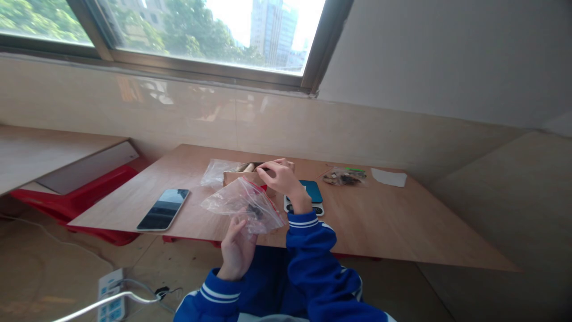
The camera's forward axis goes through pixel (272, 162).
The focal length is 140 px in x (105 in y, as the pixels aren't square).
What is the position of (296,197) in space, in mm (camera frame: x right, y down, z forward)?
(47, 93, 284)

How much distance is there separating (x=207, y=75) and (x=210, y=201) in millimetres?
589

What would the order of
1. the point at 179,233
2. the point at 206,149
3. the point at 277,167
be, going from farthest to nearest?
the point at 206,149
the point at 179,233
the point at 277,167

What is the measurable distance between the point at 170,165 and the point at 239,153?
307 millimetres

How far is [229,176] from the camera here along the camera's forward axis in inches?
12.92

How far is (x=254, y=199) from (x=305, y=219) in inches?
4.48

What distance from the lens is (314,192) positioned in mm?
530

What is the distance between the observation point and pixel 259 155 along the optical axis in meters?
0.754

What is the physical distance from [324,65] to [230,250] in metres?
0.705

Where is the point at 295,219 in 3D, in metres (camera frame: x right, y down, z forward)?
(0.043, 0.150, 0.280)

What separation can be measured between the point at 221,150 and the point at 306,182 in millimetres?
489

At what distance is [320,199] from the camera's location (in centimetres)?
50.6

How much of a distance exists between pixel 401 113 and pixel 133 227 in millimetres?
1026

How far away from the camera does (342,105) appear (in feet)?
1.866

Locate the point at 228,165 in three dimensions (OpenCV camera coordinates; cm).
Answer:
(-17.0, 2.0, 53.8)

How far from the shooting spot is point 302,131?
672 mm

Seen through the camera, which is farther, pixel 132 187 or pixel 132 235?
pixel 132 235

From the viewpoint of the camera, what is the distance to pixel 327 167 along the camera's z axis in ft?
2.341

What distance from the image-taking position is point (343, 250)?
0.385m

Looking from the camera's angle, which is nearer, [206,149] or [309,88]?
[309,88]

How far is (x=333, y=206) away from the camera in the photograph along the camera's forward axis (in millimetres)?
513

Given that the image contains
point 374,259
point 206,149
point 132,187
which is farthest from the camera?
point 374,259

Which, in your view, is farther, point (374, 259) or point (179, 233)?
point (374, 259)
